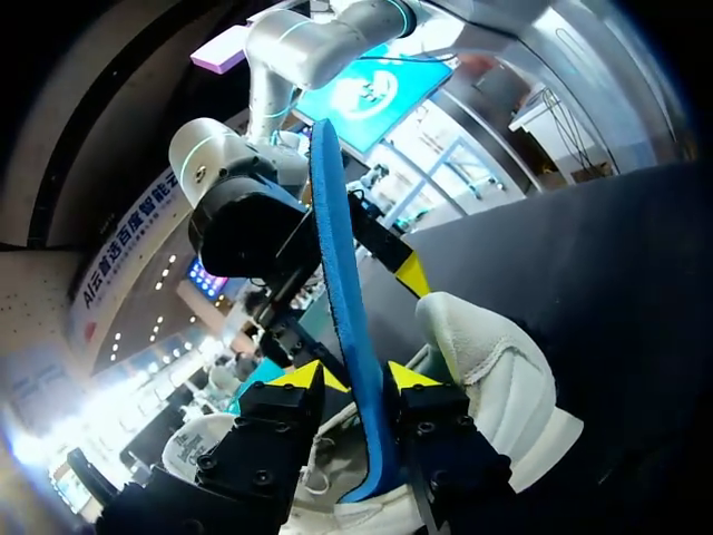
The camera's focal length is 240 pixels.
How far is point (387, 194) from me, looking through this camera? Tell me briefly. The camera is 3.92 m from point (387, 194).
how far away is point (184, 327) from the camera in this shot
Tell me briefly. 5.38 m, roughly.
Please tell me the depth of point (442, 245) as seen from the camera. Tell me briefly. Roughly 0.51 m from the viewpoint.
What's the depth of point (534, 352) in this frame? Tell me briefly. 0.08 m or so.
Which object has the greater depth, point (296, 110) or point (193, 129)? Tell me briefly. I'd go with point (296, 110).
